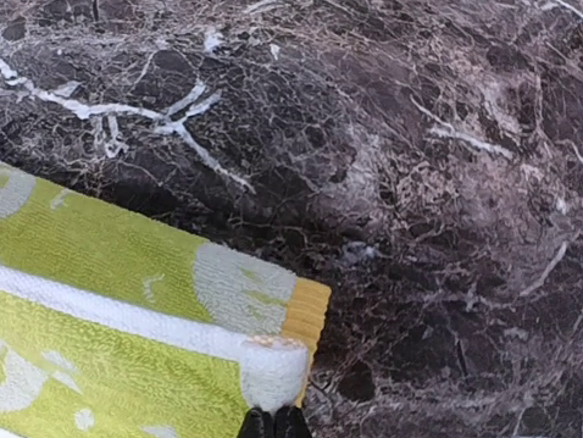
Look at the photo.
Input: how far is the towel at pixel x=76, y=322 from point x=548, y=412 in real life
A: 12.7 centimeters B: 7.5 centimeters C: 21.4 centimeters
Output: C: 21.4 centimeters
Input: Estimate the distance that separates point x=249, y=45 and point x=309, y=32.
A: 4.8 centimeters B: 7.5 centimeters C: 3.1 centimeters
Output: C: 3.1 centimeters
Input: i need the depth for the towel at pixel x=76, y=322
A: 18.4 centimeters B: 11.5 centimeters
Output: B: 11.5 centimeters
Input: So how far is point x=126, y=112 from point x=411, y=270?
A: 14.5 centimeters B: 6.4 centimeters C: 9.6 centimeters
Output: A: 14.5 centimeters
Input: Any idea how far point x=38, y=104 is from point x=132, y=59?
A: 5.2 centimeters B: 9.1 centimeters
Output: A: 5.2 centimeters
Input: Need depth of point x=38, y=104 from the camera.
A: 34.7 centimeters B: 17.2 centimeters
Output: B: 17.2 centimeters
